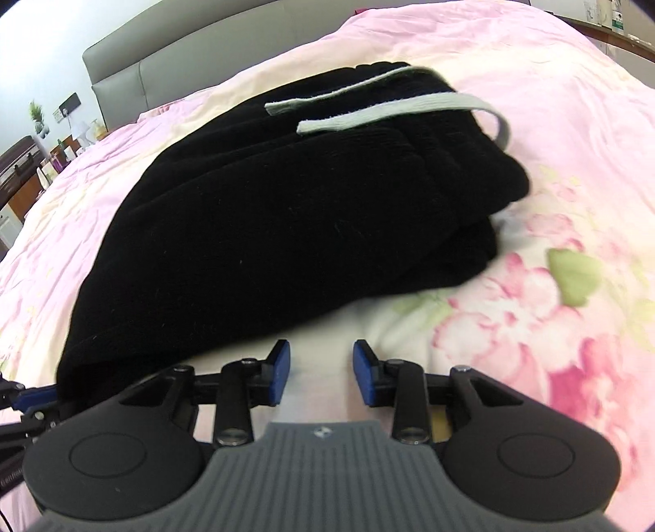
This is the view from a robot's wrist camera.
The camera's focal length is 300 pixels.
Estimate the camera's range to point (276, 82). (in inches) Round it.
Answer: 18 inches
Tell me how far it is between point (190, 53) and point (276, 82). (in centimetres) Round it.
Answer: 75 centimetres
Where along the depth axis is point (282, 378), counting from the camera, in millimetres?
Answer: 115 millimetres
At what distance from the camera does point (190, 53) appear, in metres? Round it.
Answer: 0.83 metres
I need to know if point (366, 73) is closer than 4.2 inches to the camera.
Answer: no
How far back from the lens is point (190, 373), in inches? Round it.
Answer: 3 inches
